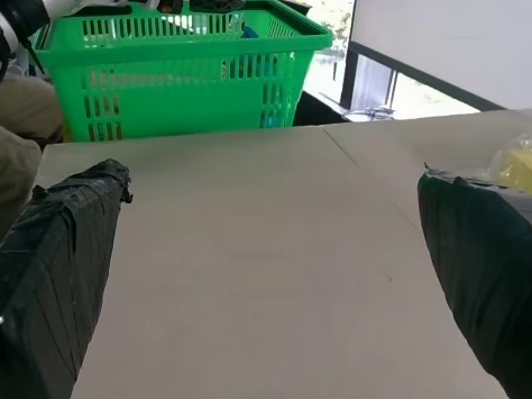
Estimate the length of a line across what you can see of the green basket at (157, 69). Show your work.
Actual size ≈ 31.6 cm
Endpoints: (51, 78), (313, 58)
Size in the image = sqrt((313 - 51)^2 + (78 - 58)^2) = 263 px
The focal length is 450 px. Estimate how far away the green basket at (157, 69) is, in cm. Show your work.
Depth = focal length * actual size / size in the image = 450 * 31.6 / 263 = 54.1 cm
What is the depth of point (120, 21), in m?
0.745
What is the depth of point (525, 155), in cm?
40.2
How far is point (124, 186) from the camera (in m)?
0.096
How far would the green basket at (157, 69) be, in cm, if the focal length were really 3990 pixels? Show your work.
Depth = focal length * actual size / size in the image = 3990 * 31.6 / 263 = 479.4 cm
